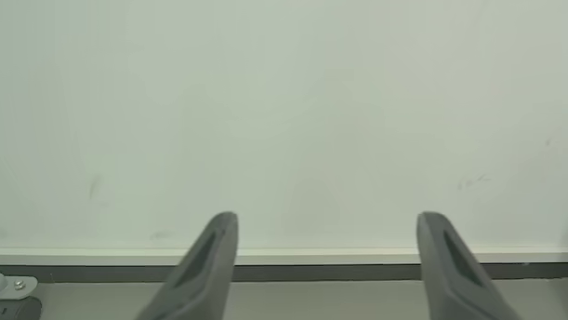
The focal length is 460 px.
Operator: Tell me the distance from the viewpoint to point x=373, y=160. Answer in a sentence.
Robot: The camera is separated from point x=373, y=160 by 646 mm.
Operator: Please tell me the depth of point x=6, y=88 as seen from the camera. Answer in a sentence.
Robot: From the viewpoint of this photo, point x=6, y=88 is 608 mm away.
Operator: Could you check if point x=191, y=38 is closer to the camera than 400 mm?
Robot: no
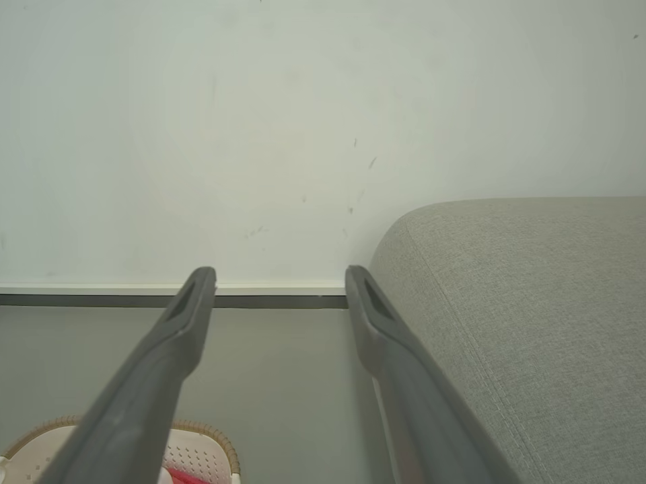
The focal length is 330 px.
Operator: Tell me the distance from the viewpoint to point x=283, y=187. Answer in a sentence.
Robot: The camera is separated from point x=283, y=187 by 606 mm.
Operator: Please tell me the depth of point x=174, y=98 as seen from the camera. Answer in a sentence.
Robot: From the viewpoint of this photo, point x=174, y=98 is 525 mm away.
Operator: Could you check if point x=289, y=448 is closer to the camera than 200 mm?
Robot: no
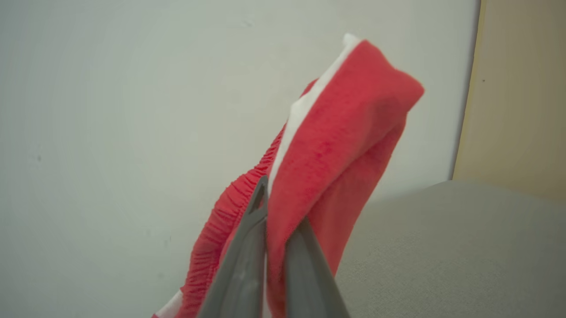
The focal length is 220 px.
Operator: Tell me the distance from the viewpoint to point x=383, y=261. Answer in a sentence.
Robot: The camera is separated from point x=383, y=261 by 392 mm.
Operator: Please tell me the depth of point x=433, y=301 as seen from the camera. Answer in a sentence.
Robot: From the viewpoint of this photo, point x=433, y=301 is 307 mm away.
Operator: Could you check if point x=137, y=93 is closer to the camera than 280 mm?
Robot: no
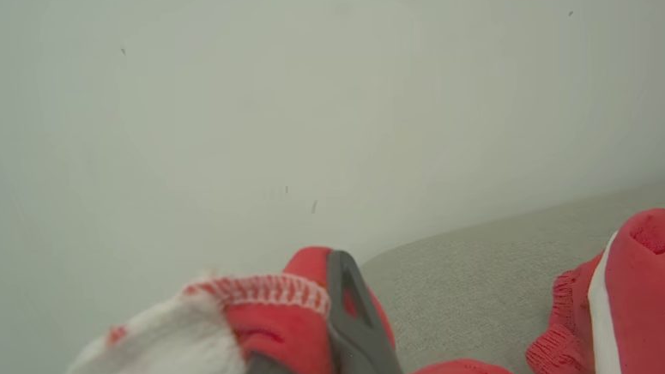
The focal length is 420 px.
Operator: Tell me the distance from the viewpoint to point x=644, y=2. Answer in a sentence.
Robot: The camera is separated from point x=644, y=2 by 539 mm.
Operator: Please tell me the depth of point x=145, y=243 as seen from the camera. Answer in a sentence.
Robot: From the viewpoint of this photo, point x=145, y=243 is 572 mm away.
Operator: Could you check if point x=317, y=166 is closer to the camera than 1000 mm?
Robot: yes
